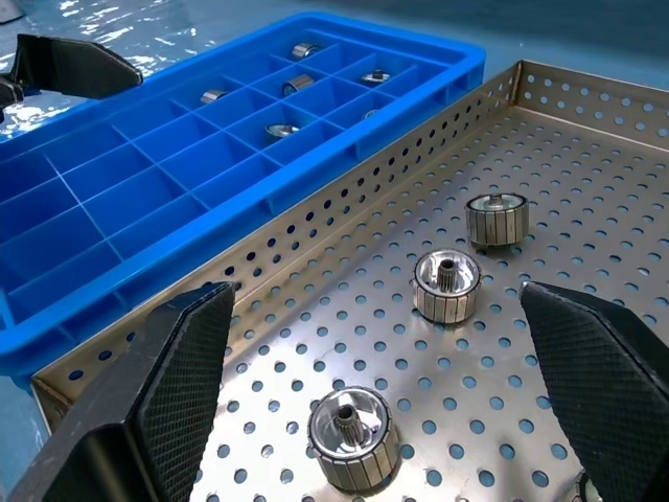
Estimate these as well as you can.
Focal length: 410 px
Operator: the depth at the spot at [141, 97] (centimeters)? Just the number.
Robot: 36.6
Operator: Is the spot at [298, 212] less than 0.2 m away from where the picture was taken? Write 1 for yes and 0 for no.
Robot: 0
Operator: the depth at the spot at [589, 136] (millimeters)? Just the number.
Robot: 316
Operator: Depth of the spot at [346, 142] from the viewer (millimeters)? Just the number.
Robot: 249
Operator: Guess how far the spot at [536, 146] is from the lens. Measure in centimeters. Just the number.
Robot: 31.5
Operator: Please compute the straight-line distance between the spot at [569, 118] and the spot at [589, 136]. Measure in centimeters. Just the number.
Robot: 2.5
